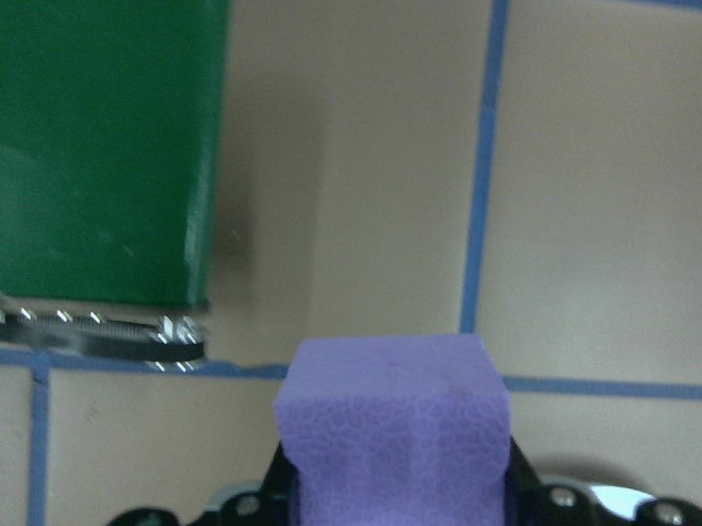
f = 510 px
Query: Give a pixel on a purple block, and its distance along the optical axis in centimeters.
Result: 395,424, 12.3 cm
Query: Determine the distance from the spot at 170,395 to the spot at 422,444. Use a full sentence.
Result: The distance from the spot at 170,395 to the spot at 422,444 is 21.6 cm.
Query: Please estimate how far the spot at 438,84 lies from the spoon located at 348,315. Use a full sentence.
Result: The camera can't see the spoon from here.
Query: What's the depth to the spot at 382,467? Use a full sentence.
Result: The depth of the spot at 382,467 is 12.5 cm.
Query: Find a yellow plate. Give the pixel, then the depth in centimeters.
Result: I can't tell, because I don't see any yellow plate.
